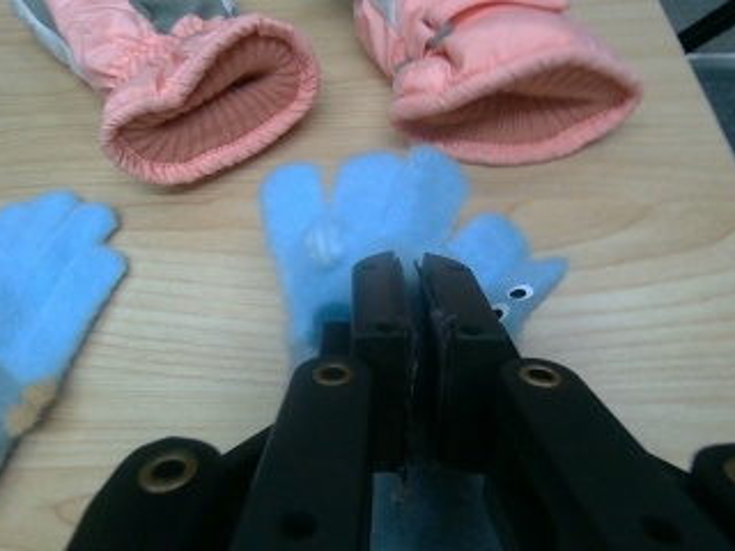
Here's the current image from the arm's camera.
Input: What's the z-distance of pixel <3, 56> from the camera? Give it in metres. Format: JSON
Output: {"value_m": 0.31}
Input: Say which is nearer to the lens: the table at <674, 311> or pixel <556, 382>. Format: JSON
Output: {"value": "pixel <556, 382>"}
Input: how far away is the pink gloves at <217, 79> from the camera in this shot
Give it in metres. Format: JSON
Output: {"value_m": 0.21}
Input: Tell me by how much pixel <556, 58> is farther from the camera than pixel <497, 462>. Give it in metres. Format: JSON
Output: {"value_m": 0.11}
